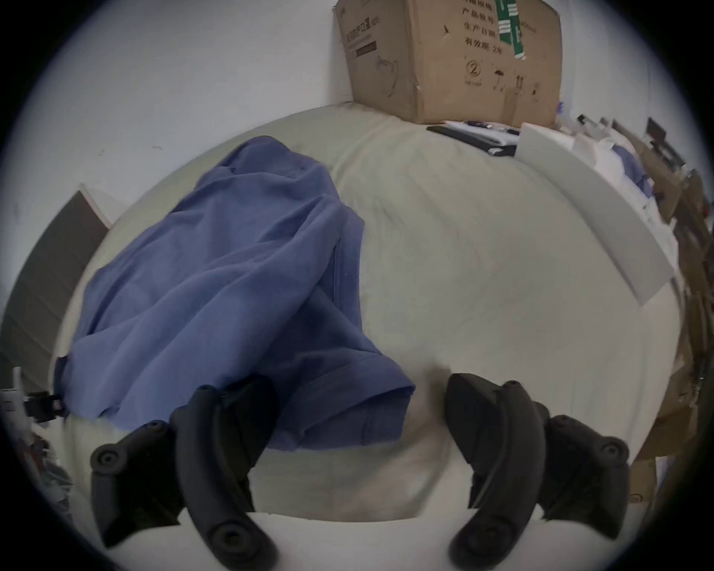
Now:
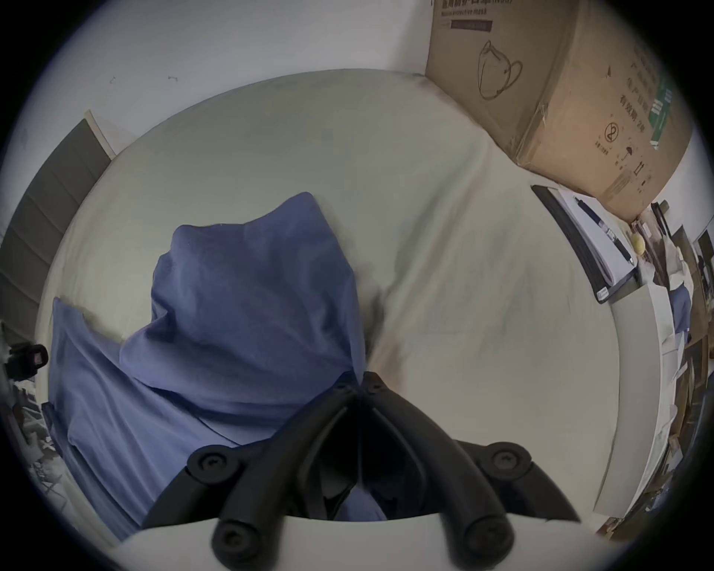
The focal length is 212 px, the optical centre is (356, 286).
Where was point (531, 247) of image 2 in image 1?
[420, 145]
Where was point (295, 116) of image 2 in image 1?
hidden
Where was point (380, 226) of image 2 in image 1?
[324, 157]
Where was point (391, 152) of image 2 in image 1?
[327, 138]
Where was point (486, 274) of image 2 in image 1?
[387, 156]
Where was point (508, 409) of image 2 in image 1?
[424, 189]
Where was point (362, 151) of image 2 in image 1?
[310, 142]
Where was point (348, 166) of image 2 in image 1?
[304, 148]
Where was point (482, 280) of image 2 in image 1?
[384, 157]
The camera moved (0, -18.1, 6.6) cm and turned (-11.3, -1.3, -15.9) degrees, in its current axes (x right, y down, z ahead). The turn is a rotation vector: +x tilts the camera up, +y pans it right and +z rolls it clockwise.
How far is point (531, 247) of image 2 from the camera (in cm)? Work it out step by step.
Match in image 1: (420, 145)
Lens distortion: too large to triangulate
Depth ≈ 14.5 cm
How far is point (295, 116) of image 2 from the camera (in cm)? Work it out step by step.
Match in image 1: hidden, so can't triangulate
Depth ≈ 23.9 cm
